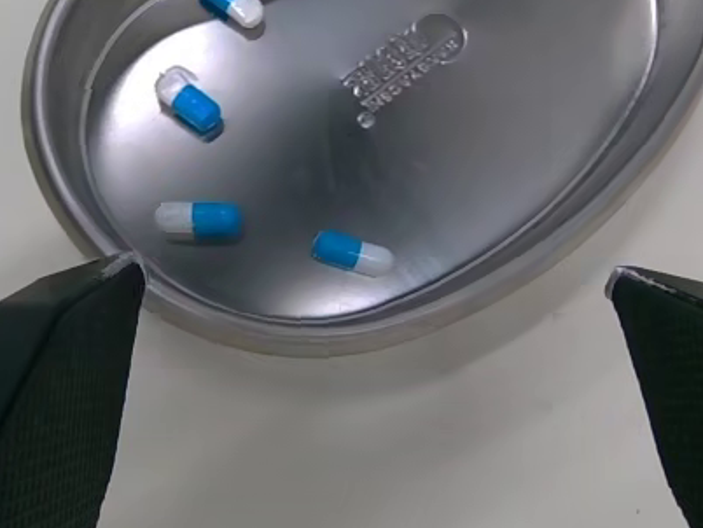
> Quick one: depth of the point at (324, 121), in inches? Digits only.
6.6
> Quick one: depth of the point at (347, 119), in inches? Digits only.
6.7
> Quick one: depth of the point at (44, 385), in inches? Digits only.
2.6
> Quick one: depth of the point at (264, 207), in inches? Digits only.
6.4
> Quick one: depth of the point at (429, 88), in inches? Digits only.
6.8
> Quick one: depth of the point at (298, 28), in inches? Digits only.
6.7
